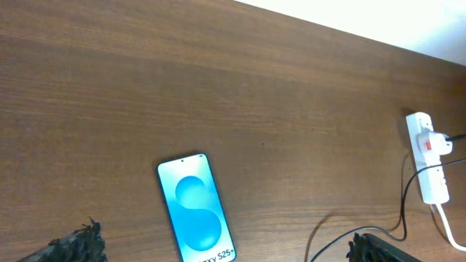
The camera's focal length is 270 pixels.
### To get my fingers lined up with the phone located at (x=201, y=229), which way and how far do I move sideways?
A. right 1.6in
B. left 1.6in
B

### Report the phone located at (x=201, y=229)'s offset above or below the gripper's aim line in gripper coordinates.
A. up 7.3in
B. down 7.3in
B

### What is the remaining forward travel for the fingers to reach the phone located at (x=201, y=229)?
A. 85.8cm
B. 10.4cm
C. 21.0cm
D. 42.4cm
C

